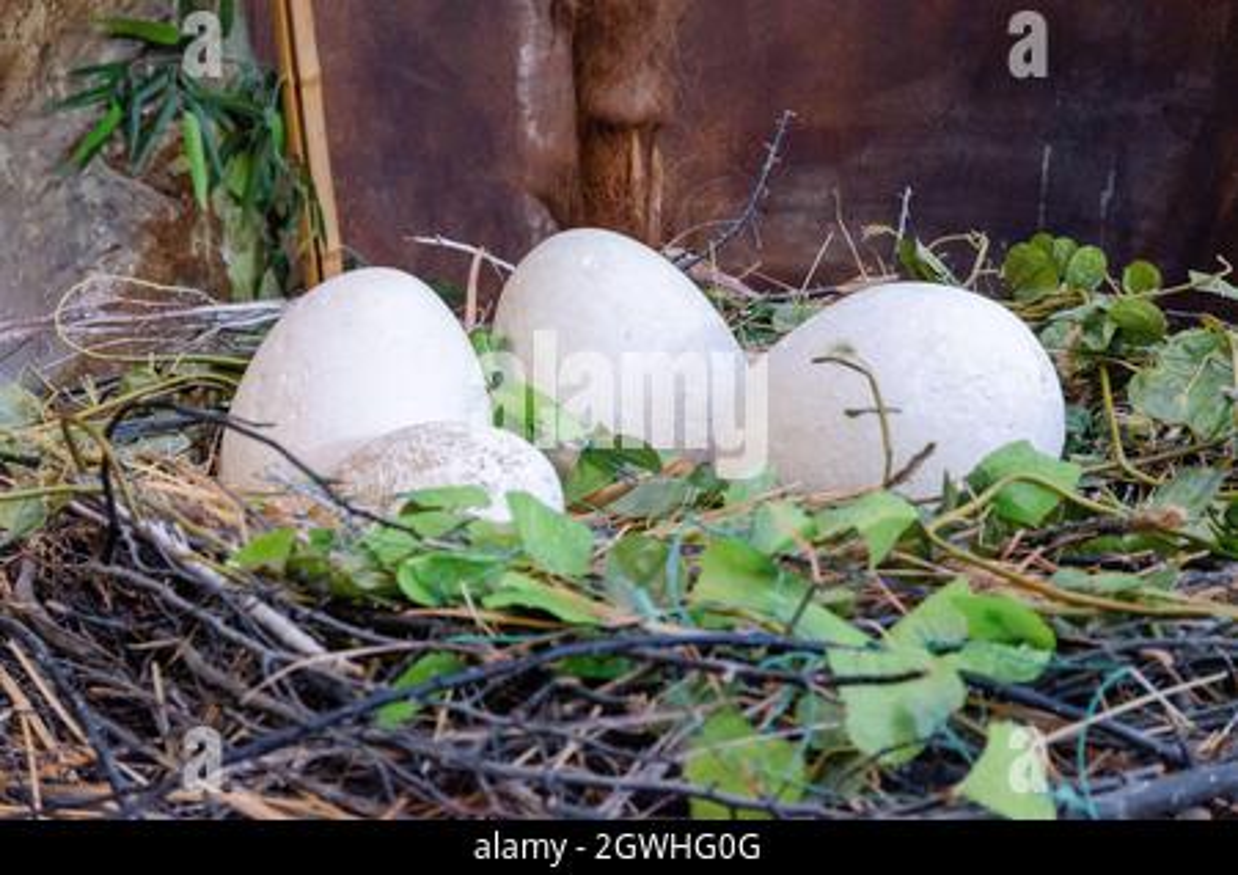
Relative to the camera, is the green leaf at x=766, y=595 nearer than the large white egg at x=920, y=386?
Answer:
Yes
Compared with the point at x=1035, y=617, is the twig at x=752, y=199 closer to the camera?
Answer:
No
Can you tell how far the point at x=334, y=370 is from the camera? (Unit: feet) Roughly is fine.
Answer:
5
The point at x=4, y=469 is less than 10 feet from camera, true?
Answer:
Yes
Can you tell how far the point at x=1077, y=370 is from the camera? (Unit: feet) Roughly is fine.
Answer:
5
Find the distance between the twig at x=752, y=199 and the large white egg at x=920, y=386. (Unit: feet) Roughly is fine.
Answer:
1
